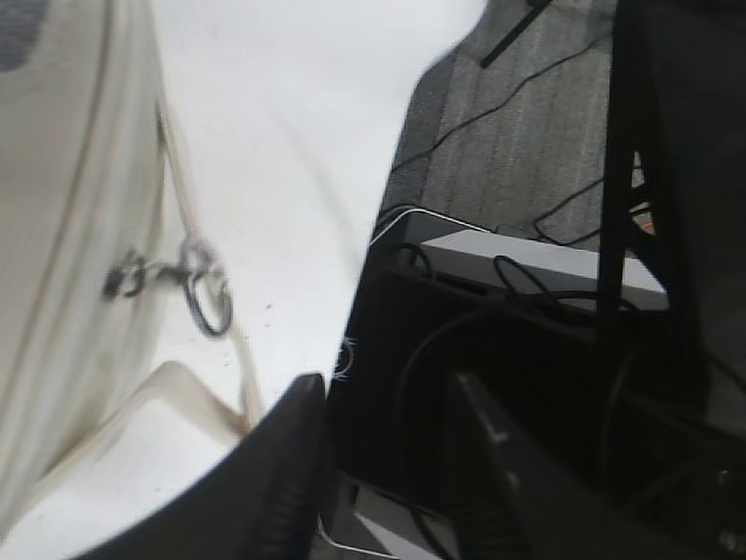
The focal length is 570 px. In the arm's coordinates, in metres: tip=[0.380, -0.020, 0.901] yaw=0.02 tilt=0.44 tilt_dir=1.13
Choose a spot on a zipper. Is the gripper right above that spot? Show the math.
Zipper: pixel (204, 293)
Spot straight below the gripper: (317, 346)
Gap right in the image ≈ -0.049 m
Gap up in the image ≈ 0.024 m
Image right, in the arm's axes = (cos(yaw), sin(yaw)) = (cos(0.02), sin(0.02)) = (1.000, 0.020)
Image up, in the arm's axes = (-sin(yaw), cos(yaw)) = (-0.020, 1.000)
Move = gap right * image right + gap up * image up = -0.049 * (1.000, 0.020) + 0.024 * (-0.020, 1.000) = (-0.049, 0.023) m
Target = tip + move = (0.380, -0.020) + (-0.049, 0.023) = (0.331, 0.003) m
Length of the move = sqrt((-0.049)^2 + 0.023^2) = 0.054 m
Lined up (within 0.02 m)? 0.054 >= 0.02, so no
